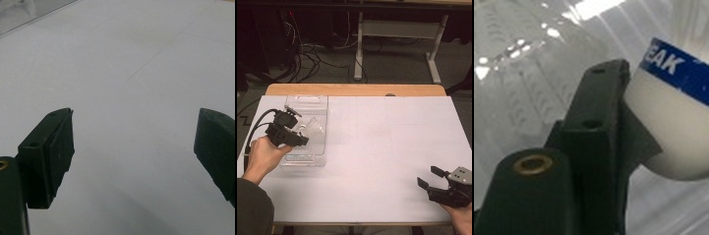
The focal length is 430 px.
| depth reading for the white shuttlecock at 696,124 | 0.091 m |
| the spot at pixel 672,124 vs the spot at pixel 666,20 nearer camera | the spot at pixel 672,124 |
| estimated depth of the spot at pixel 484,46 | 0.170 m |
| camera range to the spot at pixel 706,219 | 0.191 m |
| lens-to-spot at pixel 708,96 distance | 0.089 m |
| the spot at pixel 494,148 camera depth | 0.202 m |
